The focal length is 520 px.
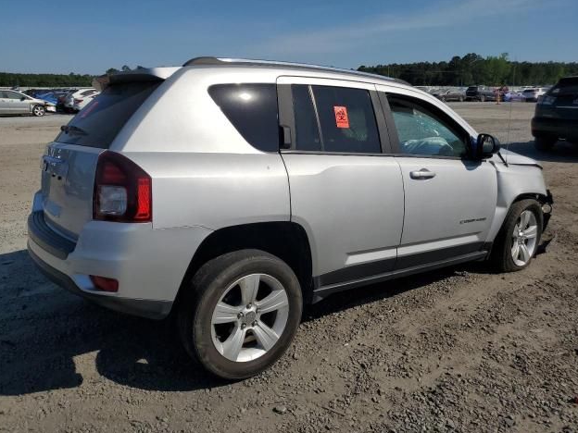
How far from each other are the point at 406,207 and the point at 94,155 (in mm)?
2177

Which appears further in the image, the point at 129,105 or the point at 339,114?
the point at 339,114

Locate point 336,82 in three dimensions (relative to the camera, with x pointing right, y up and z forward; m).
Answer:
(0.34, 0.95, 3.70)

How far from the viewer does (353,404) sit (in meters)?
2.95

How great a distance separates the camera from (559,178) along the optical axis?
31.8 ft

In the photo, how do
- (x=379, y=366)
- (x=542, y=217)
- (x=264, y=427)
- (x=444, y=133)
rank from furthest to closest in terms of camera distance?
1. (x=542, y=217)
2. (x=444, y=133)
3. (x=379, y=366)
4. (x=264, y=427)

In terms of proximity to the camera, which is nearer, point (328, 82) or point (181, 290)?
point (181, 290)

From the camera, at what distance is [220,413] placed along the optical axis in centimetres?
287

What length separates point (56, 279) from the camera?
10.1 feet

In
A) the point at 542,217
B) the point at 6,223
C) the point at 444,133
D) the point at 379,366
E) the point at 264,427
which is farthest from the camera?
the point at 6,223

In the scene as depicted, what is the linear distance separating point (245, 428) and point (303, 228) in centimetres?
123

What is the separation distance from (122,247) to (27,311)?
5.91 ft

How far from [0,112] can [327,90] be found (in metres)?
30.5

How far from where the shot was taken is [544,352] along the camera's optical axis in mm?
3513

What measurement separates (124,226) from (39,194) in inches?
57.6

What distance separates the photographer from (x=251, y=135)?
3.18 m

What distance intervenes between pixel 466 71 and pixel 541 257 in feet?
237

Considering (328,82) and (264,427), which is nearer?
(264,427)

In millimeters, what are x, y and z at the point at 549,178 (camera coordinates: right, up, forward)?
(4872, 719, 9716)

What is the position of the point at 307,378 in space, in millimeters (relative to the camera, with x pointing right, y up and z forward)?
(117, -1003, 3214)

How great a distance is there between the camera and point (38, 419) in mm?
2776

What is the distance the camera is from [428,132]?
14.2ft

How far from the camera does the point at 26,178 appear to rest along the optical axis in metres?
9.38
